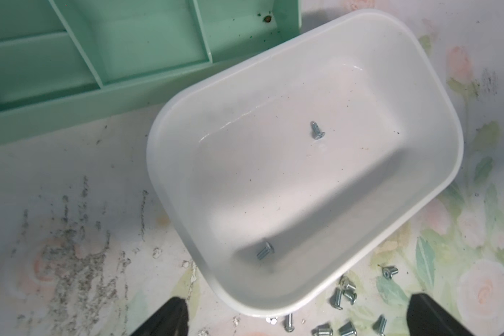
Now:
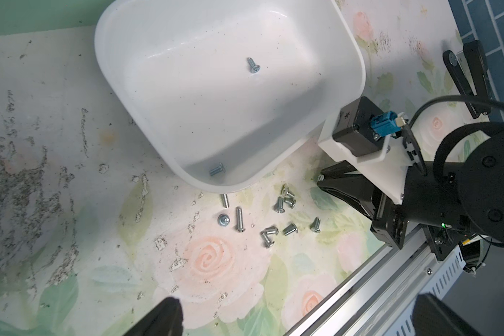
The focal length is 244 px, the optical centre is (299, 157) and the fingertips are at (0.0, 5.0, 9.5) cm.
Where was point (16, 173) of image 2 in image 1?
[83, 258]
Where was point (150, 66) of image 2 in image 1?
[207, 144]
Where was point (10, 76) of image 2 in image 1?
[87, 162]
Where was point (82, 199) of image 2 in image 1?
[136, 285]
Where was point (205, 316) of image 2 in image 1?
out of view
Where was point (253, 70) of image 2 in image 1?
[318, 136]
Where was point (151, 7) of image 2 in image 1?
[208, 94]
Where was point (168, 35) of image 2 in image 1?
[228, 109]
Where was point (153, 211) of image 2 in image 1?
[200, 300]
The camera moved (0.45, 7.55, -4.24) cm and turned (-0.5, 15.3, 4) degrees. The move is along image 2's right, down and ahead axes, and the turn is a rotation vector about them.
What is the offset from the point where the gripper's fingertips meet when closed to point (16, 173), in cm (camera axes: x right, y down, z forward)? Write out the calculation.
In image 1: (83, 258)
Lens distortion: small
With the camera's turn undone = (83, 258) rotated by (0.5, -15.3, -4) degrees = (-60, 314)
Parallax in y = 314 - 173 = 141 px
Pixels from centre = 314 - 157 = 157 px
Depth = (focal length × move down - pixels from centre × move ahead) / parallax = (244 × 7.55 - 157 × (-4.24)) / 141 = (1842.2 - (-665.68)) / 141 = 2507.88 / 141 = 17.8 cm
Right of the camera ≈ -20.7 cm
Down from the camera ≈ 1.0 cm
Offset = (right, down, depth) - fingertips = (-20.7, 1.0, 17.8) - (0.0, 5.0, 9.5) = (-20.7, -4.0, 8.3) cm
Would closing now pinch that exact spot? no
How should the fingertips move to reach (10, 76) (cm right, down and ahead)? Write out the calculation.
In image 1: (87, 162)
Lens distortion: small
With the camera's turn undone = (87, 162) rotated by (0.5, -15.3, -4) degrees = (-65, 184)
Parallax in y = 184 - 76 = 108 px
Pixels from centre = 184 - 157 = 27 px
Depth = (focal length × move down - pixels from centre × move ahead) / parallax = (244 × 7.55 - 27 × (-4.24)) / 108 = (1842.2 - (-114.48)) / 108 = 1956.68 / 108 = 18.1 cm
Right of the camera ≈ -21.5 cm
Down from the camera ≈ -5.7 cm
Offset = (right, down, depth) - fingertips = (-21.5, -5.7, 18.1) - (0.0, 5.0, 9.5) = (-21.5, -10.7, 8.6) cm
Would closing now pinch that exact spot? no
